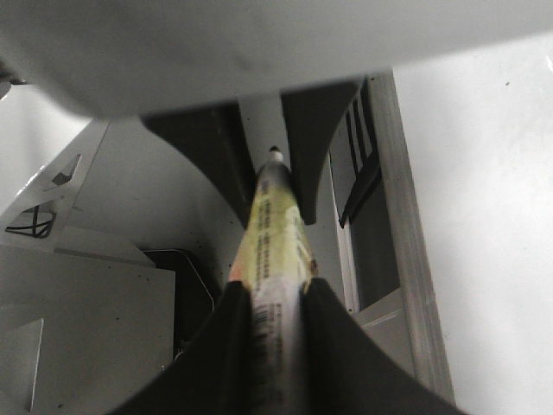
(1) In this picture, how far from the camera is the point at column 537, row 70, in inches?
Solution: 9.2 inches
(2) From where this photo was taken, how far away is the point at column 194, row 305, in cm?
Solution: 91.9 centimeters
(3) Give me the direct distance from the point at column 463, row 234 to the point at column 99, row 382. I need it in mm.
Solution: 550 millimeters
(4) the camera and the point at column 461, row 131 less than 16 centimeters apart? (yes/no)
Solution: no
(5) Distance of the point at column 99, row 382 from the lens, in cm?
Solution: 59.3 centimeters
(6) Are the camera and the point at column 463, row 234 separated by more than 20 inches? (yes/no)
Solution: no
